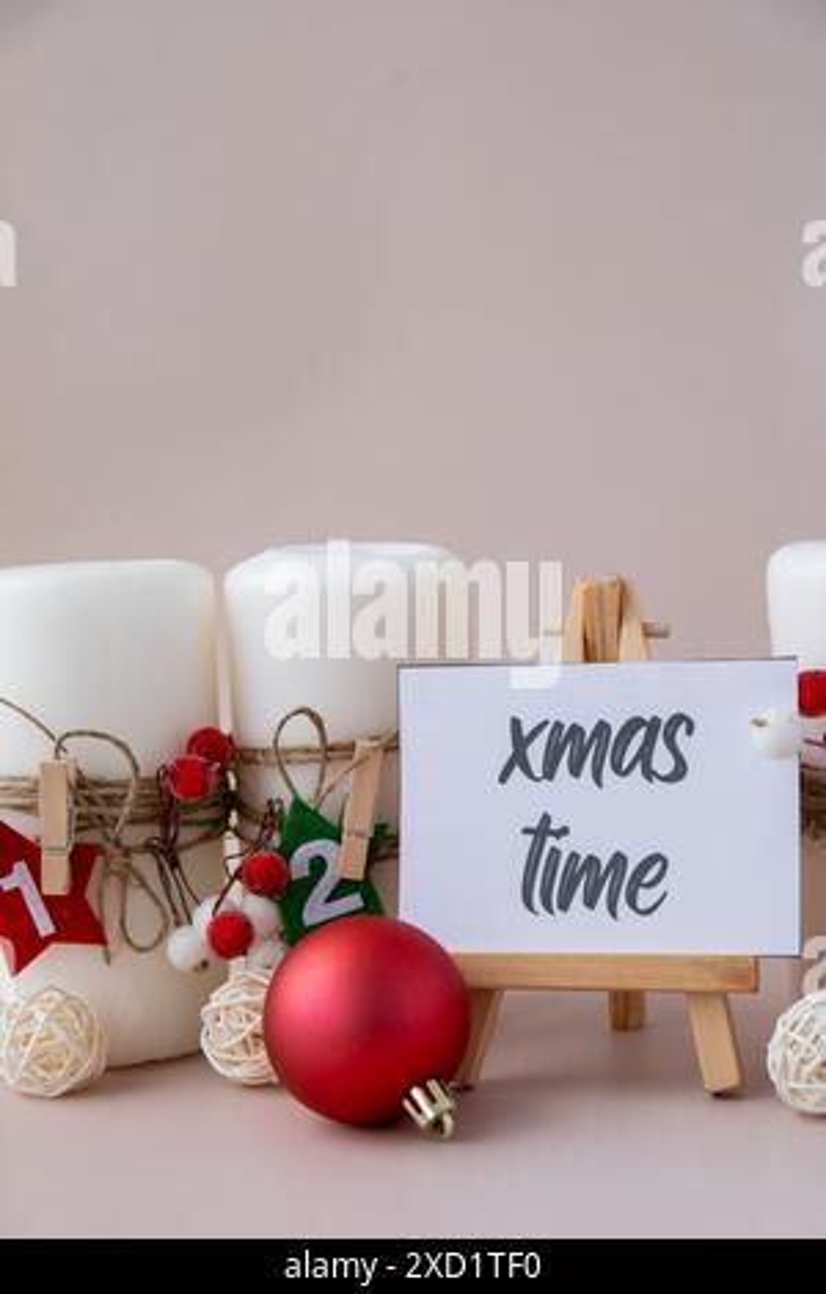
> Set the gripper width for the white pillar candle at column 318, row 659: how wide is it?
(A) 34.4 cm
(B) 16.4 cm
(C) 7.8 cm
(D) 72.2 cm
C
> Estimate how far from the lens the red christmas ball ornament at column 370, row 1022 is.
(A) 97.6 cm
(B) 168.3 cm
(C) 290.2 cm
A
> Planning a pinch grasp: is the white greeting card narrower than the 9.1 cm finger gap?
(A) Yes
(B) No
B
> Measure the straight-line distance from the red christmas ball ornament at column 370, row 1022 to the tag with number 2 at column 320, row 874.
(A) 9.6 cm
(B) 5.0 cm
A
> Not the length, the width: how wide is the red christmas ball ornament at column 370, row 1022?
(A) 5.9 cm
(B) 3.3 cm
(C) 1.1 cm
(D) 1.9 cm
A
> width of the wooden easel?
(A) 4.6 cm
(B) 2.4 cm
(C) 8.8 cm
C
